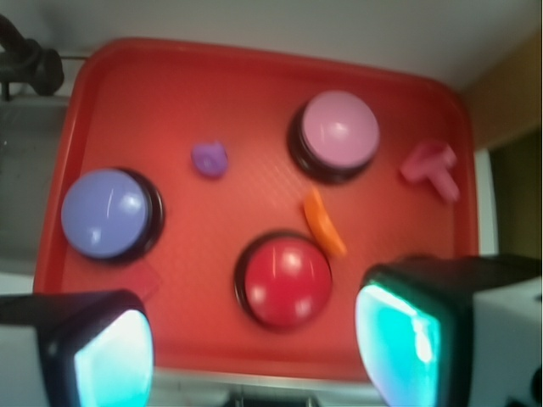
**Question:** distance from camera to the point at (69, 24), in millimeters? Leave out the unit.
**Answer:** 254

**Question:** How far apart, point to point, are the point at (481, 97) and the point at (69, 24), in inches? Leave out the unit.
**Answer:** 17

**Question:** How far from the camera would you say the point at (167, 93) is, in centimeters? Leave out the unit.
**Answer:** 28

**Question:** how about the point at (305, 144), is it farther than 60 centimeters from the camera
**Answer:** No.

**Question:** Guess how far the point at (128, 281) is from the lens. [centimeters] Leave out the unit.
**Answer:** 24

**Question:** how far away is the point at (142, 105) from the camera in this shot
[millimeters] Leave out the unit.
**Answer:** 273

